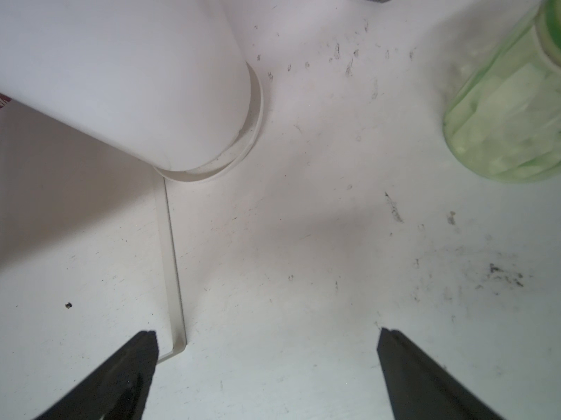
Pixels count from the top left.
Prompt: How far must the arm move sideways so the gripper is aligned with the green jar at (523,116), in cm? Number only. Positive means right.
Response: 11.8

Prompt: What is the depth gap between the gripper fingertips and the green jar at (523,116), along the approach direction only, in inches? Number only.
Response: 2.1

